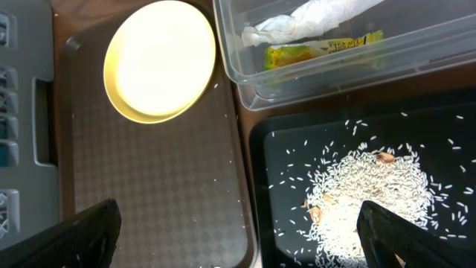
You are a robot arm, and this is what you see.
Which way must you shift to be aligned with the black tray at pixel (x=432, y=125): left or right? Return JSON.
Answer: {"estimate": "right"}
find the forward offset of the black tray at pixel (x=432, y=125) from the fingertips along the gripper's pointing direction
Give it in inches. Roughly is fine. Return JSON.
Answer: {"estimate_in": 6}
